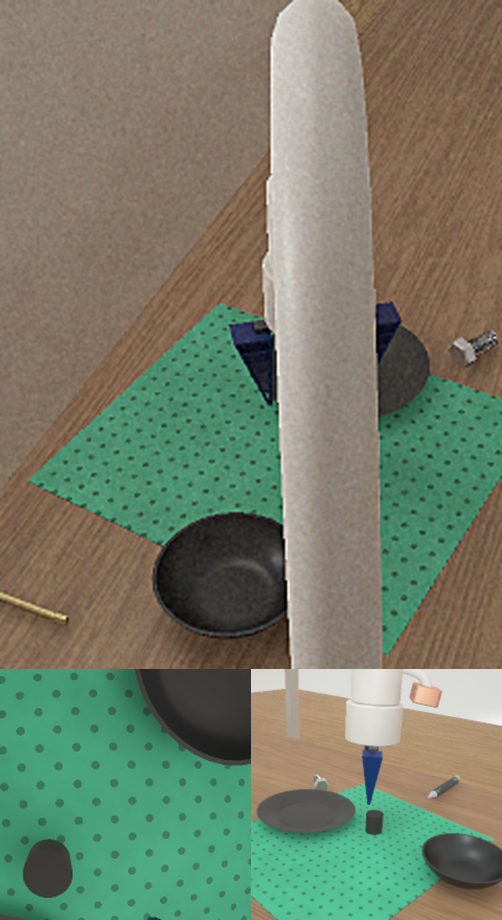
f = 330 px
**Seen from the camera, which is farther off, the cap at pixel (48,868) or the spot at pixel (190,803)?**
the spot at pixel (190,803)

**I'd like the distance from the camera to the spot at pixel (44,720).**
roughly 19.7 centimetres

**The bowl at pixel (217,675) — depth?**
roughly 21.4 centimetres

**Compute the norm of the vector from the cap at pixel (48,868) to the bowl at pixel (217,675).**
roughly 16.7 centimetres

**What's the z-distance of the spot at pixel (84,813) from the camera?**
roughly 20.5 centimetres

